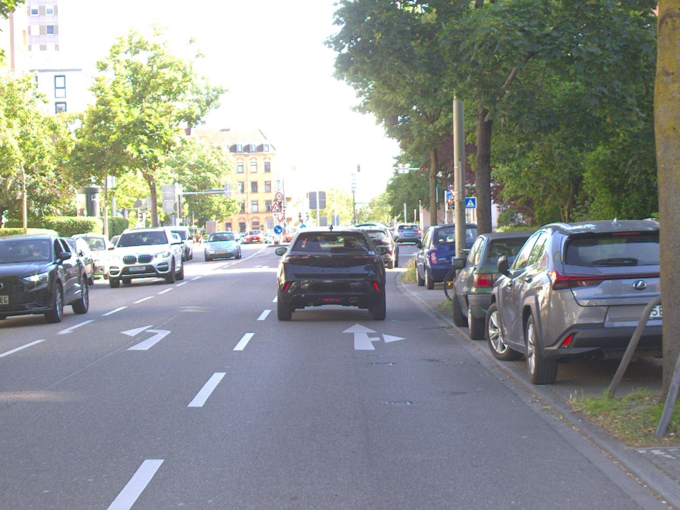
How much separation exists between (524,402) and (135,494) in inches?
205

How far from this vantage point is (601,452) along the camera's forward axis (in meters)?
10.2

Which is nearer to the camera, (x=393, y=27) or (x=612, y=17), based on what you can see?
(x=612, y=17)

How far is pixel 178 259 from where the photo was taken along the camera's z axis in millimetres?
42836

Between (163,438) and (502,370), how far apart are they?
600 cm

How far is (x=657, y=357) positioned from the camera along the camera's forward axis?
13.6 metres

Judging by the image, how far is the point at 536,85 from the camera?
1001 inches

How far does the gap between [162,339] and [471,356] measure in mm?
4835

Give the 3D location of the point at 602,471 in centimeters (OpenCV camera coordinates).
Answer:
(165, 135, 940)

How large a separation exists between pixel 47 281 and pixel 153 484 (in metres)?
17.1

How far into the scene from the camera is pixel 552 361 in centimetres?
1380

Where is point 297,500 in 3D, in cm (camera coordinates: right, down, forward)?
(-24, 138, 850)

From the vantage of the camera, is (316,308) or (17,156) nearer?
(316,308)

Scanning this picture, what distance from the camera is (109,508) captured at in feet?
26.9

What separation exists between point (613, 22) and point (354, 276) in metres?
5.55

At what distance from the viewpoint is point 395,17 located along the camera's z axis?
78.5ft

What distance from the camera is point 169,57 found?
224 ft

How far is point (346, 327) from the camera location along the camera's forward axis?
74.3 feet

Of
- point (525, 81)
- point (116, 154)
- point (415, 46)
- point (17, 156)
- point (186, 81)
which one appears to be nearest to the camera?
point (415, 46)

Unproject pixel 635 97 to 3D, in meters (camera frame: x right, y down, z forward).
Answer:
(4.21, -2.23, 21.29)

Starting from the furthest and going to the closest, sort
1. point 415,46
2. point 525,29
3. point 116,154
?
point 116,154, point 415,46, point 525,29

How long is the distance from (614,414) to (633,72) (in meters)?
11.4
